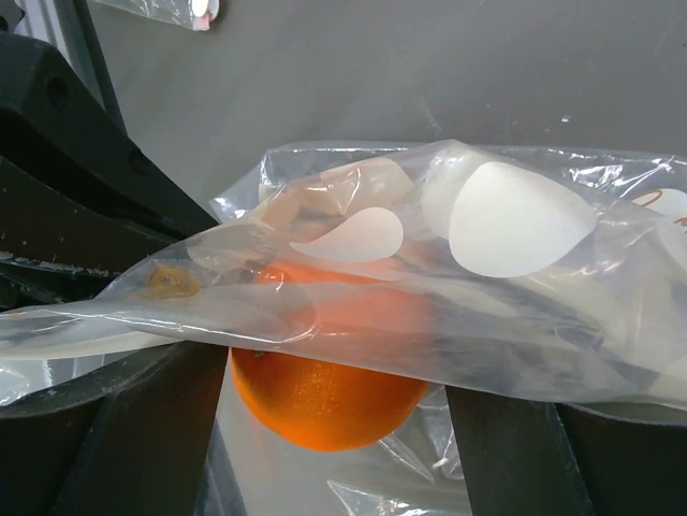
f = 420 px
Operator: What is the distance between the camera and pixel (30, 46) (cm)?
Robot: 9.9
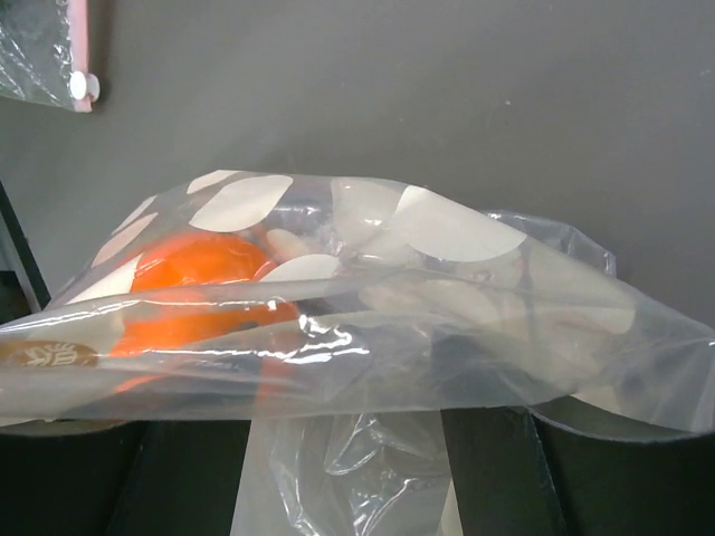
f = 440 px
Operator: What is the distance between the camera and pixel (31, 200) (cm)?
Robot: 29.1
